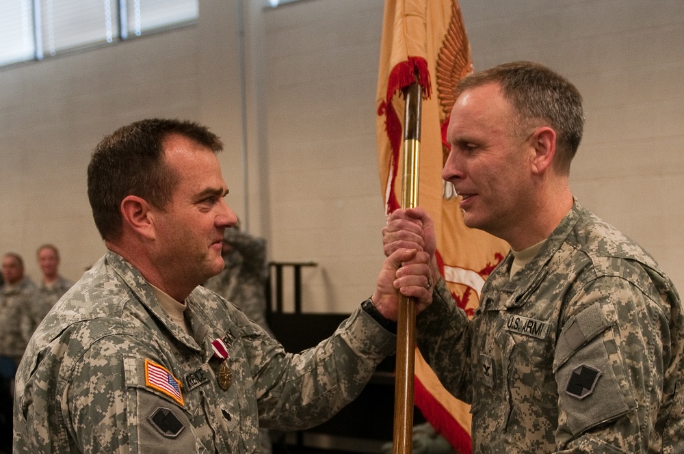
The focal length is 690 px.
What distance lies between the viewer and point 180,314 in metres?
1.68

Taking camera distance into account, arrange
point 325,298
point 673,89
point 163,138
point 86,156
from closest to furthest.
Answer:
point 163,138, point 673,89, point 325,298, point 86,156

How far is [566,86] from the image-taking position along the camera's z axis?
61.5 inches

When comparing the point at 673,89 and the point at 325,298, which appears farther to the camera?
the point at 325,298

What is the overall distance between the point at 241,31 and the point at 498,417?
484cm

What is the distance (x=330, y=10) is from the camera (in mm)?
5484

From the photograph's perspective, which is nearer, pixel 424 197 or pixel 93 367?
pixel 93 367

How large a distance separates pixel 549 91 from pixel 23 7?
7.27m

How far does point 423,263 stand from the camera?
1.75 metres

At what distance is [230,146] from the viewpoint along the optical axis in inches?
226

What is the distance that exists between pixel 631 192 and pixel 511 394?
10.5 ft

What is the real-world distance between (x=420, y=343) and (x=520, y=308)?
37 cm

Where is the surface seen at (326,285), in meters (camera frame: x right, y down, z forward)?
(-0.12, 0.47, 5.50)

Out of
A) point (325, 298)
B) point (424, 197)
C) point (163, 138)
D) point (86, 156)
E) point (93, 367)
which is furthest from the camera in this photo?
point (86, 156)

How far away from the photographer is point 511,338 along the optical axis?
150 centimetres

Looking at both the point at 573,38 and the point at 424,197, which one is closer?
the point at 424,197

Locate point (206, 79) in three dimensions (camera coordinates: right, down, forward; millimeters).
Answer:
(-1167, -1267, 5945)

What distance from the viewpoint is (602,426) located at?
49.7 inches

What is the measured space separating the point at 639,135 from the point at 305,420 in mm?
3293

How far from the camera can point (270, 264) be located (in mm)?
5324

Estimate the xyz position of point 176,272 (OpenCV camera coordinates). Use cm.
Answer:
(-39, 11, 162)

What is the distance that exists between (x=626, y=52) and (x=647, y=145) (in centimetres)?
60

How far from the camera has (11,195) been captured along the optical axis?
722cm
